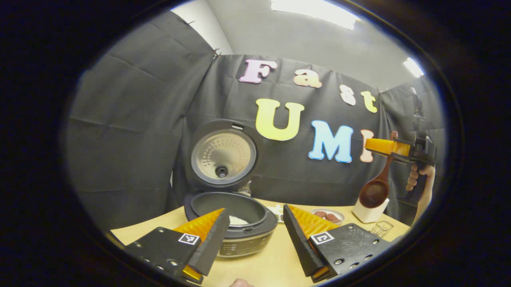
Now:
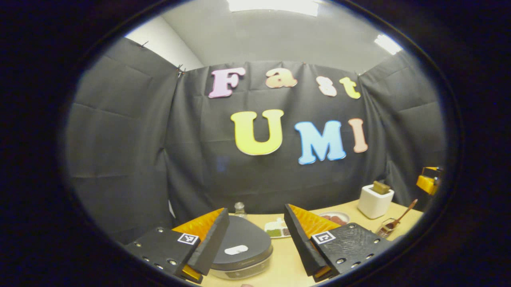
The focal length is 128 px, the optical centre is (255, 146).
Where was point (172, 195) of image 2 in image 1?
[178, 161]
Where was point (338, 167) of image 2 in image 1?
[343, 170]
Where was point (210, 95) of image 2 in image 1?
[240, 79]
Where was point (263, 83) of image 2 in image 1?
[291, 79]
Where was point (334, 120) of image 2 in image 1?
[348, 126]
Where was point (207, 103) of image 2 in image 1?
[237, 84]
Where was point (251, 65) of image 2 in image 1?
[283, 61]
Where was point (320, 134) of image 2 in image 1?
[332, 135]
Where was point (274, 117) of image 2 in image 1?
[295, 110]
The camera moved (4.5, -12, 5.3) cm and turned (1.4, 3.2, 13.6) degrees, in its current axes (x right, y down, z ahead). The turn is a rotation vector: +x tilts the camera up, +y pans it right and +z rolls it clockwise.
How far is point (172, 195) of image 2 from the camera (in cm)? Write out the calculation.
In image 1: (178, 161)
Lens distortion: too large to triangulate
Depth ≈ 77.9 cm
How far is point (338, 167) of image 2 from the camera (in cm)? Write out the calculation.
In image 1: (343, 170)
Lens distortion: too large to triangulate
Depth ≈ 86.1 cm
